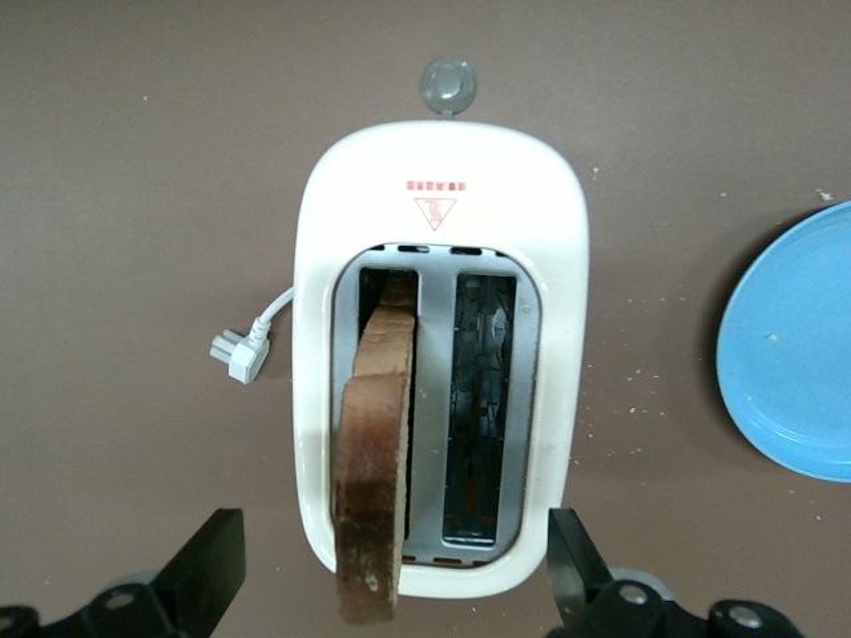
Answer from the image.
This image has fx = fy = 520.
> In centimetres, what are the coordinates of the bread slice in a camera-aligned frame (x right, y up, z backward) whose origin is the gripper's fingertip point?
(-0.8, 1.3, 0.8)
